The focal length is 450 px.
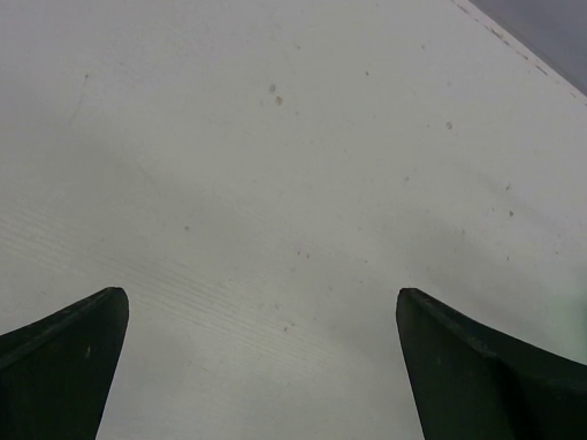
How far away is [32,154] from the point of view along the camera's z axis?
11.04 inches

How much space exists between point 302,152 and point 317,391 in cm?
18.4

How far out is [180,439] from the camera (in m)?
0.275

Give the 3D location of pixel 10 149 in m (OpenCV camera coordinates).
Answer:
(-0.176, -0.044, 0.276)

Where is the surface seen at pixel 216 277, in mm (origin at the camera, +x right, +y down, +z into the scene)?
(-53, 40, 310)

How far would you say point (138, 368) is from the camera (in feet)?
0.902

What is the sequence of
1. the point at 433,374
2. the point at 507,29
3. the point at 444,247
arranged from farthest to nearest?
the point at 507,29
the point at 444,247
the point at 433,374

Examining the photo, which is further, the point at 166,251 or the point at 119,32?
the point at 119,32

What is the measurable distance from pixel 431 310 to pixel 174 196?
9.12 inches

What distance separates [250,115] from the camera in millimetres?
353

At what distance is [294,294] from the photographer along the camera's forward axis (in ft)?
1.089

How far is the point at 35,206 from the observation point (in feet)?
0.897

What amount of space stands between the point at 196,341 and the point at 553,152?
435 millimetres

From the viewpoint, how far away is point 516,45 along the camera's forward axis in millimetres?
517

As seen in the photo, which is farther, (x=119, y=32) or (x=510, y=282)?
(x=510, y=282)

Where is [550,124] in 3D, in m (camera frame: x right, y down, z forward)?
(0.287, -0.105, 0.510)

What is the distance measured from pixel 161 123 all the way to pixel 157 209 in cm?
6.3

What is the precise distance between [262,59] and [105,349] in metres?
0.296

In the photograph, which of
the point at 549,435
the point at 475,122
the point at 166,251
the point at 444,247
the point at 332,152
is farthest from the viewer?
the point at 475,122

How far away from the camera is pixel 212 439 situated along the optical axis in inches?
11.14

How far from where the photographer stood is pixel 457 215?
0.419 metres

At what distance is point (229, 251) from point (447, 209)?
212 millimetres

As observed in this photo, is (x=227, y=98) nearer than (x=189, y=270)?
No
